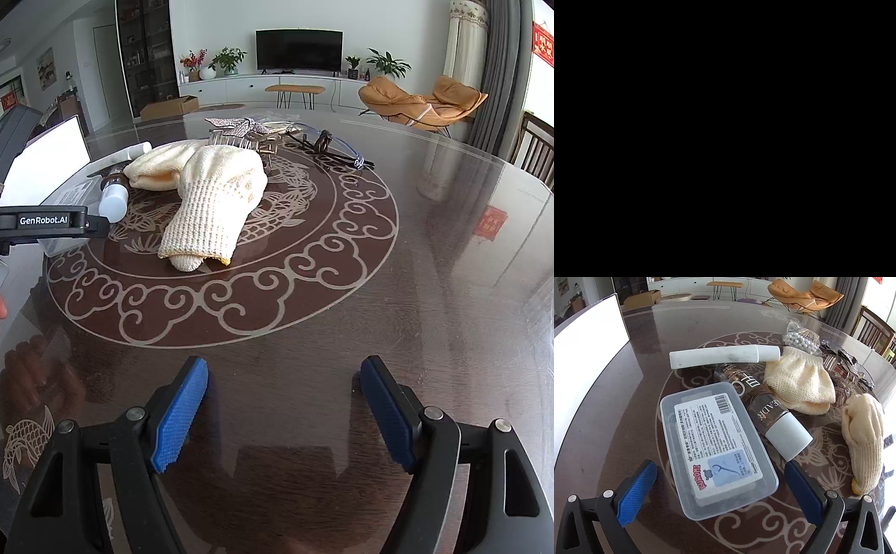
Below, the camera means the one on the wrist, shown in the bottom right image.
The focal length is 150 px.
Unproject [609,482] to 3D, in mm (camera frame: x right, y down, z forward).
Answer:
(-101, 59, 95)

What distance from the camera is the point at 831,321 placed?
1.638m

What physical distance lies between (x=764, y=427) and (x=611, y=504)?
11.0cm

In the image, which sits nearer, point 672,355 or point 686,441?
point 686,441

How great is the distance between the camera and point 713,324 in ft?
0.789

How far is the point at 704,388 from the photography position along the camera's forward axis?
4.36 inches

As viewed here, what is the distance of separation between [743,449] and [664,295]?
3054mm

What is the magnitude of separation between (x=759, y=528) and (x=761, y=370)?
16.4 cm

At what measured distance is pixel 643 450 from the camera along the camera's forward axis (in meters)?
0.115

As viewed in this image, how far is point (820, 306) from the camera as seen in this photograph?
44.38 inches

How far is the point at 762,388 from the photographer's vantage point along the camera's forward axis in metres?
0.121

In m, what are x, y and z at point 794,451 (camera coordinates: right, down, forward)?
(0.049, 0.025, 0.097)

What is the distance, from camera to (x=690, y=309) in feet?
0.955

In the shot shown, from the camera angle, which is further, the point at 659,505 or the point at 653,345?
the point at 653,345

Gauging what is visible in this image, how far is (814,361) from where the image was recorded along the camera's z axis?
139 millimetres

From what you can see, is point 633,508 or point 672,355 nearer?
point 633,508

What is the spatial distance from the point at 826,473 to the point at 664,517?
14.4 centimetres

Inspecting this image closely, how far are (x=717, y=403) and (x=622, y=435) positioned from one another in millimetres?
97

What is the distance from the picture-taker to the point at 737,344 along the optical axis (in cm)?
20.4

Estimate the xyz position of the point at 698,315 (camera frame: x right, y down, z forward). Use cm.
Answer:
(-5.3, -21.5, 26.8)

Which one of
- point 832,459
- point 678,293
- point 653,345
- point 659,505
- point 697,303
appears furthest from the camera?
point 678,293

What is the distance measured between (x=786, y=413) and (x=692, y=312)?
0.310 metres

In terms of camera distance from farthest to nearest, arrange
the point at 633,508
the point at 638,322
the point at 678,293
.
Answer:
the point at 678,293
the point at 638,322
the point at 633,508
